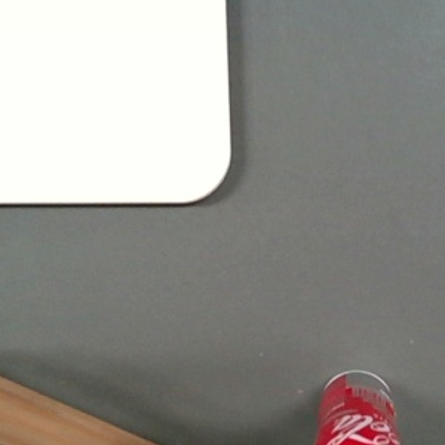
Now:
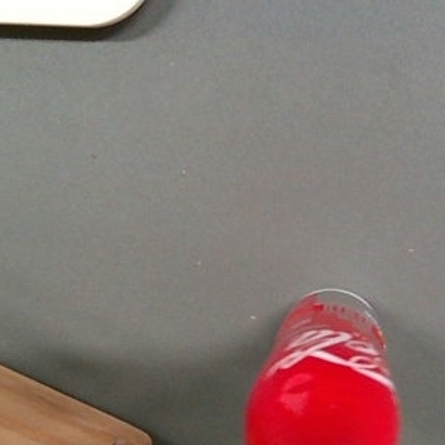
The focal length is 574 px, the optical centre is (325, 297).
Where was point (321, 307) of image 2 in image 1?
[350, 391]
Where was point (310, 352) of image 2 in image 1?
[348, 435]
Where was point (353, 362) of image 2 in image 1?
[376, 441]
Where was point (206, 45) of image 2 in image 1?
[262, 206]
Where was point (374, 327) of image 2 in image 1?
[387, 401]
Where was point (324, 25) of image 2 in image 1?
[344, 190]
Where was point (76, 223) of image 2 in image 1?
[173, 330]
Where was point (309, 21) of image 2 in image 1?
[333, 188]
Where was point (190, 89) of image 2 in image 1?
[252, 237]
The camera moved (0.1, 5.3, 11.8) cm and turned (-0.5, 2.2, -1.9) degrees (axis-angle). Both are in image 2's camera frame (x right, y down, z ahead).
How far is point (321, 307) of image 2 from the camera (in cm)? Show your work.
Match in image 1: (350, 391)
Lens distortion: small
With the camera's turn undone = (350, 391) rotated by (0.5, -2.2, 1.9) degrees = (325, 386)
Shift in y = 386 − 307 = 79 px
Pixels from centre = 386 − 297 = 89 px
Depth = (focal length × move down − pixels from centre × move ahead) / shift = (574 × 5.3 − 89 × 11.8) / 79 = (3042.2 − 1050.2) / 79 = 1992 / 79 = 25.2 cm
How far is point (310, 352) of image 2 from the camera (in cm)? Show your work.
Match in image 1: (348, 435)
Lens distortion: small
With the camera's turn undone = (348, 435) rotated by (0.5, -2.2, 1.9) degrees = (321, 430)
Shift in y = 430 − 352 = 78 px
Pixels from centre = 430 − 297 = 133 px
Depth = (focal length × move down − pixels from centre × move ahead) / shift = (574 × 5.3 − 133 × 11.8) / 78 = (3042.2 − 1569.4) / 78 = 1472.8 / 78 = 18.9 cm
